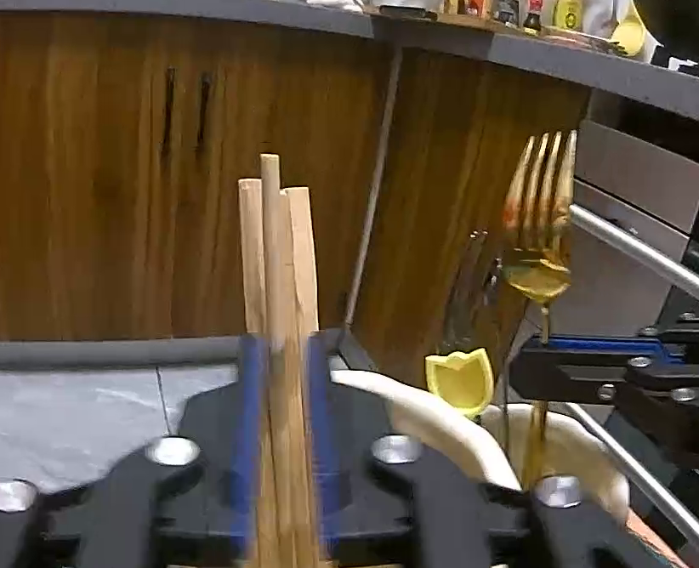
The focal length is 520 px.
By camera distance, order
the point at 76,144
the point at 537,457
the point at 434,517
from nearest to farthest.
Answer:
the point at 434,517
the point at 537,457
the point at 76,144

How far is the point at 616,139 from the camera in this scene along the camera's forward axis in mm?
555

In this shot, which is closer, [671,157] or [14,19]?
[671,157]

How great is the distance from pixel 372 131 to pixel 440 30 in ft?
0.93

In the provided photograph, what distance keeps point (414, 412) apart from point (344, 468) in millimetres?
67

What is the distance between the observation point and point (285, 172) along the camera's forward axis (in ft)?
3.25

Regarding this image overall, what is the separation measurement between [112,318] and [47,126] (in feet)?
1.36

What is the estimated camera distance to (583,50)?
549 mm

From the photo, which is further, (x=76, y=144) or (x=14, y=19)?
(x=76, y=144)

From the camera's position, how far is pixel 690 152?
1.609ft

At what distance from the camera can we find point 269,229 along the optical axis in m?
0.13

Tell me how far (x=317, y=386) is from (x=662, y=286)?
0.54 m

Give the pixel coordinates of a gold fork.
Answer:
(541,212)

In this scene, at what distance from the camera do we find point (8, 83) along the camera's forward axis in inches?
27.09

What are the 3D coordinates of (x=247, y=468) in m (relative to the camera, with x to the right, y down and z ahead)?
(-0.015, 0.030, 0.079)

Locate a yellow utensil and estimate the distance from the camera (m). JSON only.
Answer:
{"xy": [460, 377], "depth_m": 0.180}

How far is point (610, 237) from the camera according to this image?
53.3cm

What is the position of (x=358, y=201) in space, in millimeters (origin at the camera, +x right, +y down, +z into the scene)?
(20, -173, 1093)

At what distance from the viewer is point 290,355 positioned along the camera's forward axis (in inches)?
4.99
